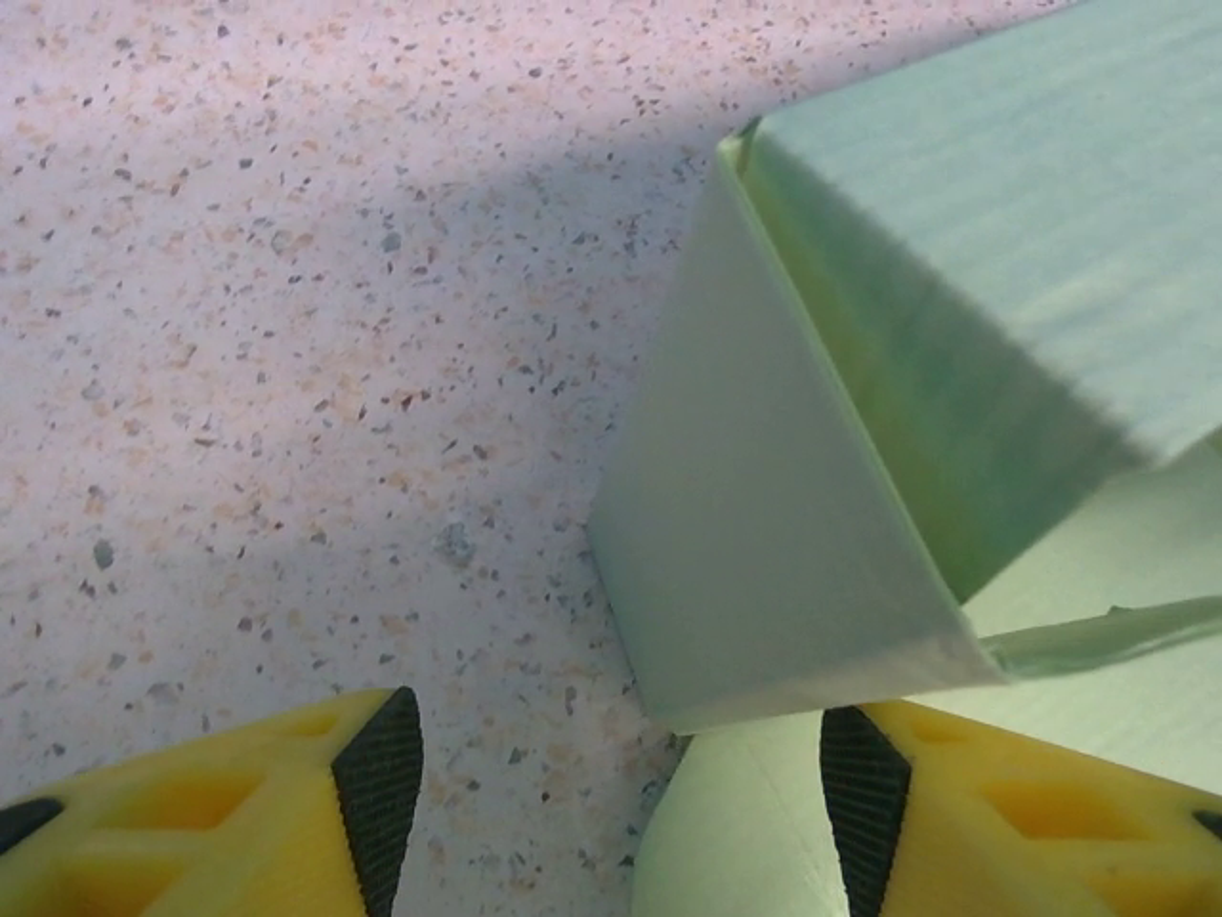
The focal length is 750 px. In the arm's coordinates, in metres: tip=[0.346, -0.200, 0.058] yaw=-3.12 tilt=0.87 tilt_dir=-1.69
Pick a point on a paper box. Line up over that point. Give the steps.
Paper box: at (913, 447)
Going straight down, the gripper lands at: (579, 739)
Gap right in the image ~ 0.014 m
Gap up in the image ~ 0.020 m
Image right, in the arm's axes = (cos(yaw), sin(yaw)) = (cos(-3.12), sin(-3.12)) = (-1.000, -0.022)
Image up, in the arm's axes = (-sin(yaw), cos(yaw)) = (0.022, -1.000)
Move = gap right * image right + gap up * image up = 0.014 * (-1.000, -0.022) + 0.020 * (0.022, -1.000) = (-0.014, -0.020) m
Target = tip + move = (0.346, -0.200) + (-0.014, -0.020) = (0.332, -0.220) m
Length of the move = sqrt((-0.014)**2 + (-0.020)**2) = 0.024 m
Lined up already (within 0.02 m)? 0.024 >= 0.02, so no
